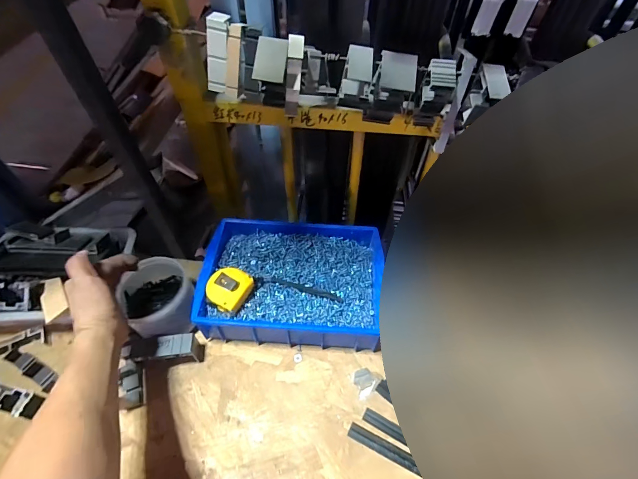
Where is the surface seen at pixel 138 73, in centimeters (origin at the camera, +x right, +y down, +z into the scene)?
(-48.8, -44.9, 93.4)

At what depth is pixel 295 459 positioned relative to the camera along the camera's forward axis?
0.485 m

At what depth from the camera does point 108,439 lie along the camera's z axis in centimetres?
33.0

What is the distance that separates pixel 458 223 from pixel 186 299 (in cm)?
61.2

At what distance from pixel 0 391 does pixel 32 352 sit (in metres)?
0.077

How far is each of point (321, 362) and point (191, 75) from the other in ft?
1.629

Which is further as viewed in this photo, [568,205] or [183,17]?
[568,205]

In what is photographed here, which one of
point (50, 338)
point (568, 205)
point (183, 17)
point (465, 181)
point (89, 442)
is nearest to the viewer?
point (89, 442)

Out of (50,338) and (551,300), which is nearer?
(50,338)

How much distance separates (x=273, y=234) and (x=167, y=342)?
0.821ft

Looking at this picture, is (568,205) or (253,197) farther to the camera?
(253,197)

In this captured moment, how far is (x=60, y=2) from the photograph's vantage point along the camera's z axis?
0.338m

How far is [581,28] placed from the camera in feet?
2.033

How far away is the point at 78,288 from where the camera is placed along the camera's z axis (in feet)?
1.356

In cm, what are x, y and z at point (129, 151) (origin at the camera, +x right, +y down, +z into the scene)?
(-25.8, -11.9, 46.9)

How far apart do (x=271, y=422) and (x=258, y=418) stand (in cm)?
1.9

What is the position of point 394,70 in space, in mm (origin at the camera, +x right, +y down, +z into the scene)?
(99, -222, 453)

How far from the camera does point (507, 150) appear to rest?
69.4 cm

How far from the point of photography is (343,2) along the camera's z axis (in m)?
0.520

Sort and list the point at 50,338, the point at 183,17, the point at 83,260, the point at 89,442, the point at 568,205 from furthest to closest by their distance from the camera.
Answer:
1. the point at 568,205
2. the point at 50,338
3. the point at 183,17
4. the point at 83,260
5. the point at 89,442

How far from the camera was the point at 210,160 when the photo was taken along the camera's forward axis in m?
0.684

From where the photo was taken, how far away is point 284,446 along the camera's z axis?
1.627ft

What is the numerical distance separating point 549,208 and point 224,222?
2.008 feet
